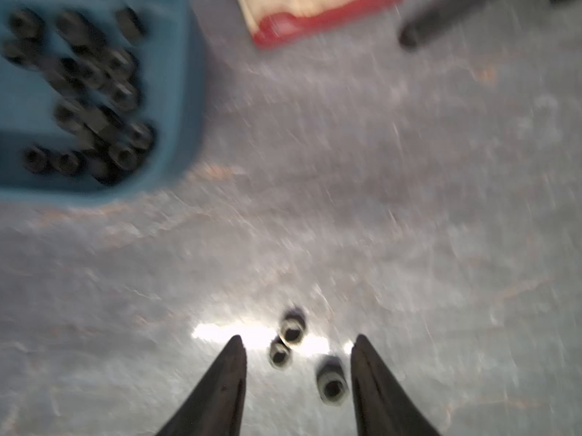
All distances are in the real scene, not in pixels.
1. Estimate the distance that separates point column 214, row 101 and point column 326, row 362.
around 223 mm
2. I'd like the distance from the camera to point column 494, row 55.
around 202 mm
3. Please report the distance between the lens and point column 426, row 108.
around 203 mm
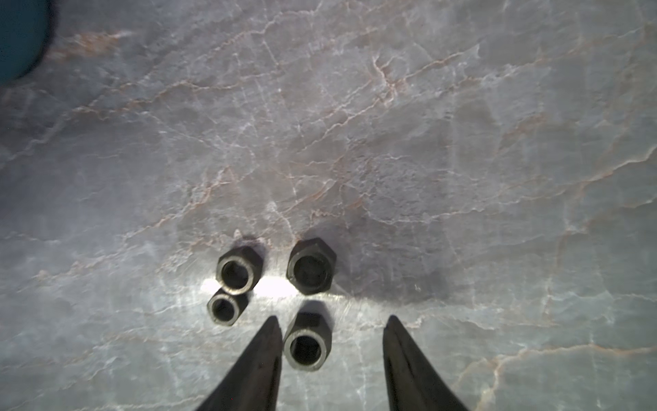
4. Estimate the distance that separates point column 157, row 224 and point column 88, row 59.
around 87 mm
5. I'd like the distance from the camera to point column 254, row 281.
around 122 mm
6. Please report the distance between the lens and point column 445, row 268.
around 123 mm
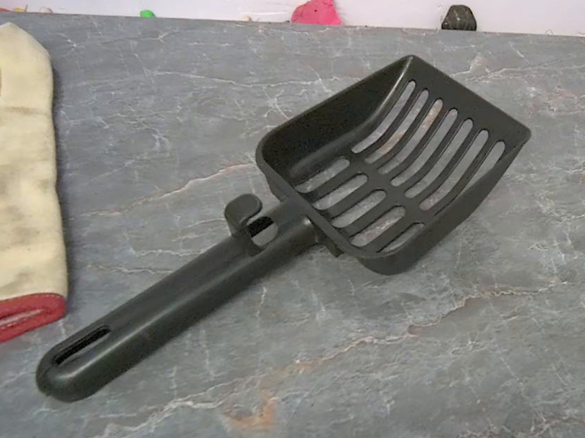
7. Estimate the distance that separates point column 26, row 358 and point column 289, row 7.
around 311 mm
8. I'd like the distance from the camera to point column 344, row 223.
around 246 mm
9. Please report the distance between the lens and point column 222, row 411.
around 186 mm
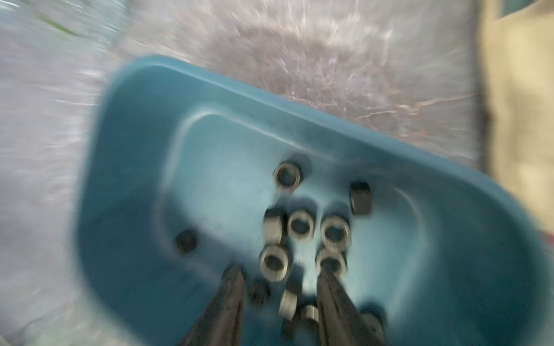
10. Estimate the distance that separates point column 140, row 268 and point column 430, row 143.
around 237 mm
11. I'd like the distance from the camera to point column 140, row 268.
around 158 mm
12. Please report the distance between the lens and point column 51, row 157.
around 230 mm
